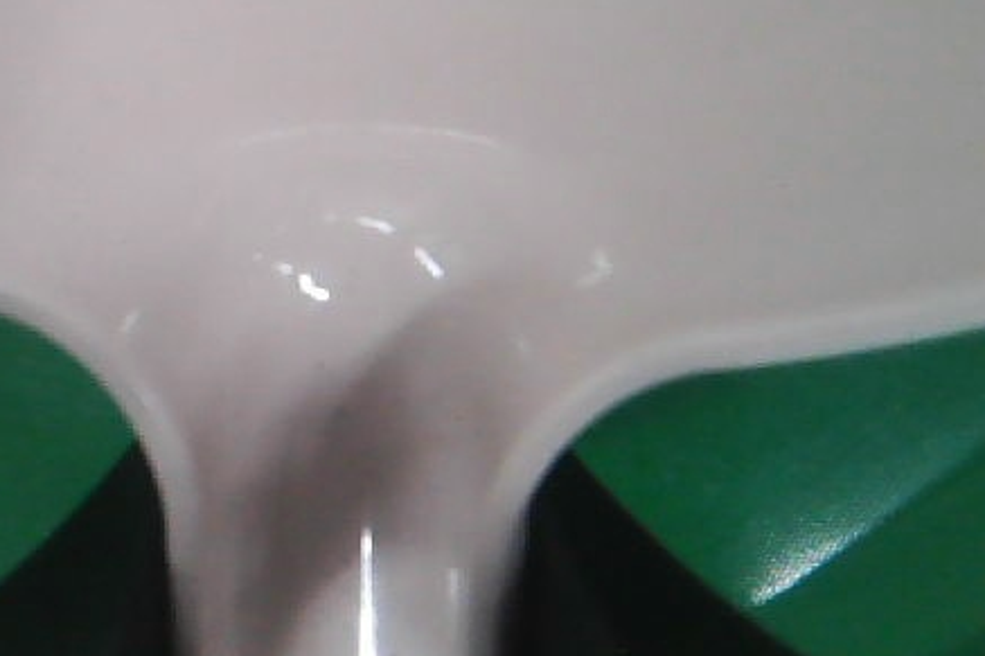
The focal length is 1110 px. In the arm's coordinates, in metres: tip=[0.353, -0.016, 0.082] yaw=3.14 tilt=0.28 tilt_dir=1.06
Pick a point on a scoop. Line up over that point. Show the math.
Scoop: at (402, 113)
Spot straight below the gripper: (345, 471)
Error right in the image: about 0.002 m
Error up in the image: about 0.033 m
Image right, in the arm's axes = (cos(yaw), sin(yaw)) = (cos(3.14), sin(3.14)) = (-1.000, 0.002)
Image up, in the arm's axes = (-sin(yaw), cos(yaw)) = (-0.002, -1.000)
Move = error right * image right + error up * image up = 0.002 * (-1.000, 0.002) + 0.033 * (-0.002, -1.000) = (-0.002, -0.033) m
New position = tip + move = (0.353, -0.016) + (-0.002, -0.033) = (0.351, -0.049) m
Distance to move = sqrt((-0.002)^2 + (-0.033)^2) = 0.033 m
Already lined up (within 0.02 m)? 0.033 >= 0.02, so no
